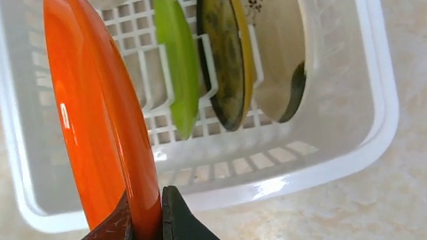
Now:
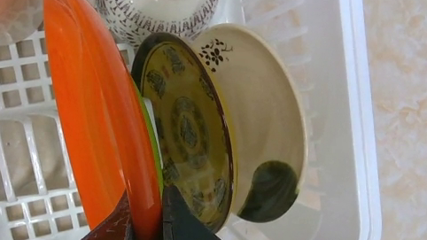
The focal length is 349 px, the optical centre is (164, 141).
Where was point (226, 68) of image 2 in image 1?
[266, 1]
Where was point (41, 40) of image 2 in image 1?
[134, 4]
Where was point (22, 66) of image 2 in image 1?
[121, 24]
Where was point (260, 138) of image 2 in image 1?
[289, 46]
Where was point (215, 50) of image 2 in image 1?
out of view
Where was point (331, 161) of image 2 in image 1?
[352, 58]
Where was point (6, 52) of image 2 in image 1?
[111, 14]
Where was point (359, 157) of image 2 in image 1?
[369, 45]
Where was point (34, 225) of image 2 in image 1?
hidden
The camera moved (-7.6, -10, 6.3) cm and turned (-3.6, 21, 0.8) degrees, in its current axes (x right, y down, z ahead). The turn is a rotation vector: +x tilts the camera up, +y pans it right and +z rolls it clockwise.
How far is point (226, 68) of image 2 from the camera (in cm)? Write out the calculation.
Match in image 1: (266, 1)
Lens distortion: small
With the camera's turn undone = (266, 1) rotated by (3.6, -21, -0.8) degrees = (134, -20)
Parallax in x = 134 - 226 = -92 px
Pixels from centre = 134 - 164 = -30 px
Depth = (focal length × move right - pixels from centre × move ahead) / parallax = (349 × (-7.6) - (-30) × 6.3) / (-92) = (-2652.4 - (-189)) / (-92) = -2463.4 / (-92) = 26.8 cm
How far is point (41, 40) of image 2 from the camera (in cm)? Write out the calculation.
Match in image 1: (134, 4)
Lens distortion: small
With the camera's turn undone = (134, 4) rotated by (3.6, -21, -0.8) degrees = (-11, -38)
Parallax in y = -38 - 40 = -78 px
Pixels from centre = -38 - 141 = -179 px
Depth = (focal length × move down - pixels from centre × move ahead) / parallax = (349 × (-10) - (-179) × 6.3) / (-78) = (-3490 - (-1127.7)) / (-78) = -2362.3 / (-78) = 30.3 cm
